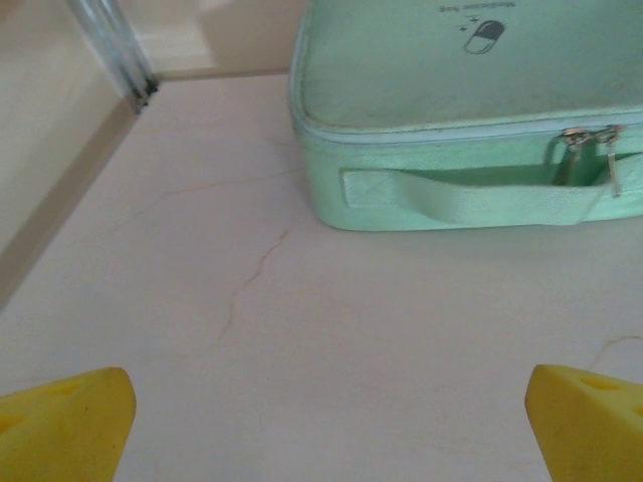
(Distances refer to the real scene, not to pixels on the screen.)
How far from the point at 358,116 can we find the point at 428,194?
2.36 inches

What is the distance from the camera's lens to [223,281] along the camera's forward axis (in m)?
0.275

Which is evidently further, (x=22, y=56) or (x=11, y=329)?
(x=22, y=56)

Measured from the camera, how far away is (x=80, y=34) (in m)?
0.430

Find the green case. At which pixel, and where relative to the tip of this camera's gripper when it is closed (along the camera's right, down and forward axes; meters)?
[452,100], offset (0.070, -0.111, 0.121)

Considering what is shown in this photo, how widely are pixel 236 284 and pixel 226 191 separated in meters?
0.096

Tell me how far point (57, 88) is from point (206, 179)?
208mm

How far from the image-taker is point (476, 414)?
19.8 centimetres

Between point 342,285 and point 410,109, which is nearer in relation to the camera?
point 410,109

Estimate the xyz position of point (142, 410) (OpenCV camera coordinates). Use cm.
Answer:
(-10.5, 9.9, 22.8)

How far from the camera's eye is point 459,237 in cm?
26.5

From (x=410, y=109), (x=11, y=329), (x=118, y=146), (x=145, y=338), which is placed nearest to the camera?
(x=410, y=109)

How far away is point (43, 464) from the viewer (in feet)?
0.217

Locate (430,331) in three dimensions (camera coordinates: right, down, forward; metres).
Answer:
(0.063, 0.053, 0.229)

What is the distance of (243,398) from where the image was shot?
0.731ft

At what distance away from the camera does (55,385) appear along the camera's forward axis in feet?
0.269

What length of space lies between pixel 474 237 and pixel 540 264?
42 mm

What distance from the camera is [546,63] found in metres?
0.226
